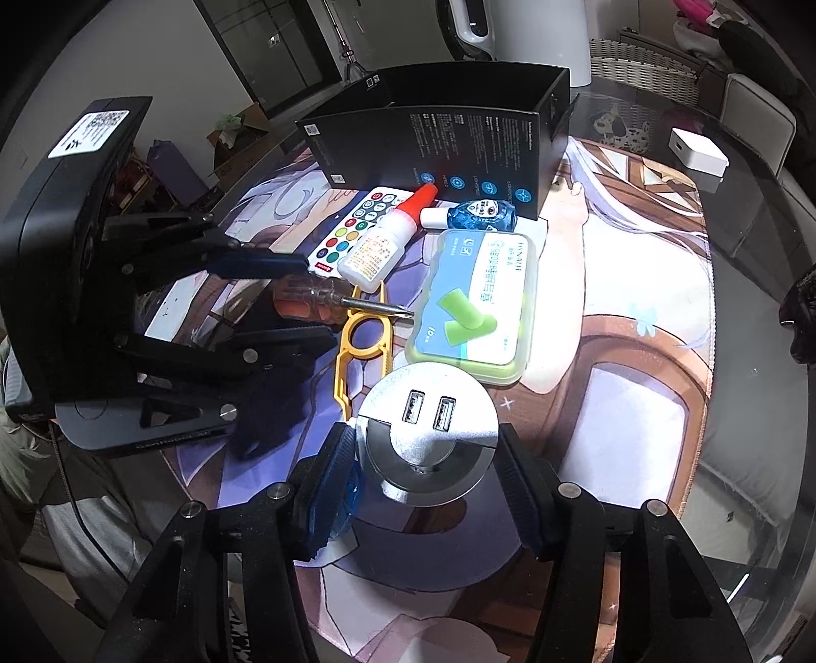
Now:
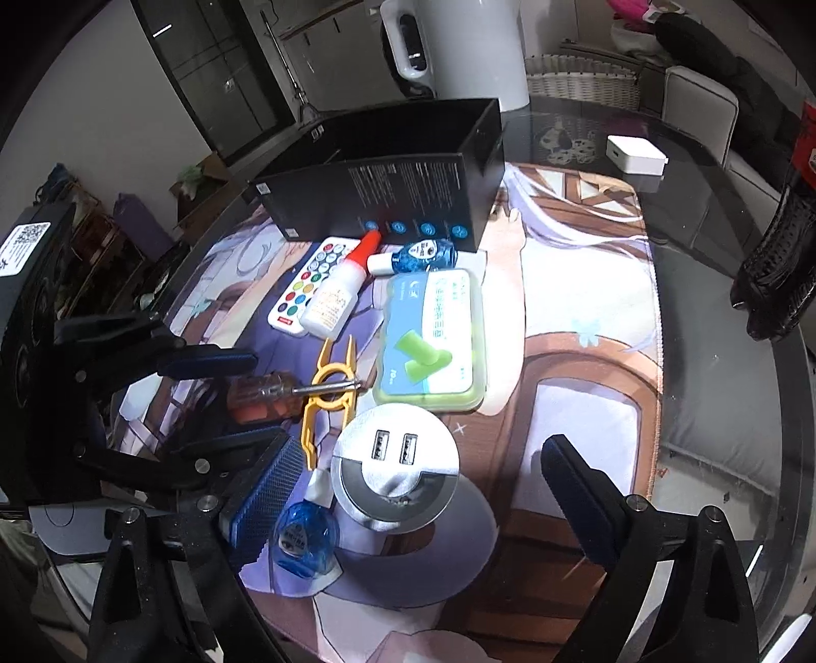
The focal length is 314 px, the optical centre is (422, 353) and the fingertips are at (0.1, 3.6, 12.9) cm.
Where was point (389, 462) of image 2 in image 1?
[421, 427]
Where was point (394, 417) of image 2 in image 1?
[432, 377]
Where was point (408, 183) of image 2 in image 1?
[475, 136]
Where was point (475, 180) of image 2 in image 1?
[545, 145]
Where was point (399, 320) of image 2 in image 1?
[446, 276]
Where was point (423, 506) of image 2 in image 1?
[454, 479]
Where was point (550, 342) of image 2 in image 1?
[607, 325]
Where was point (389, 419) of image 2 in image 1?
[426, 379]
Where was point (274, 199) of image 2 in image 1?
[323, 142]
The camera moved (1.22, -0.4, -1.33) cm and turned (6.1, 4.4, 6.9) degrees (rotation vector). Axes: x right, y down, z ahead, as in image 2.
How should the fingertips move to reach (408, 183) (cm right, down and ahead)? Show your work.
Same point in image 1: (475, 136)
Lens distortion: too large to triangulate
Depth by eye: about 16.3 cm
Right of the camera: about -0.8 cm
Down from the camera: about -9.9 cm
From the fingertips = (right, down, depth) - fingertips = (-0.8, -9.9, 16.3) - (0.1, 3.6, 12.9) = (-0.9, -13.5, 3.4) cm
Is that point where the fingertips would close? no
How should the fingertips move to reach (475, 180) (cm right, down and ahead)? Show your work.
Same point in image 1: (545, 145)
Lens distortion: too large to triangulate
Depth by eye: about 16.5 cm
Right of the camera: about 3.2 cm
Down from the camera: about -10.3 cm
From the fingertips = (right, down, depth) - fingertips = (3.2, -10.3, 16.5) - (0.1, 3.6, 12.9) = (3.1, -13.9, 3.6) cm
Is that point where the fingertips would close? no
